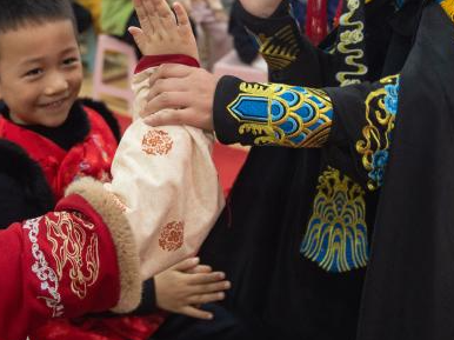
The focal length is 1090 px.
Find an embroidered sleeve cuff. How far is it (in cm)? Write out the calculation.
Location: (117, 237)
Endpoints: (92, 178), (138, 304)
Span in pixels = √((138 − 92)² + (304 − 178)²) = 134 px
Real span ≈ 17.4 cm
Distance from the camera = focal length × real span / span in pixels = 1090 × 17.4 / 134 = 141.5 cm
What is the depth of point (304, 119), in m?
1.565
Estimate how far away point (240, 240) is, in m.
1.972
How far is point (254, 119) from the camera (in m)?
1.554
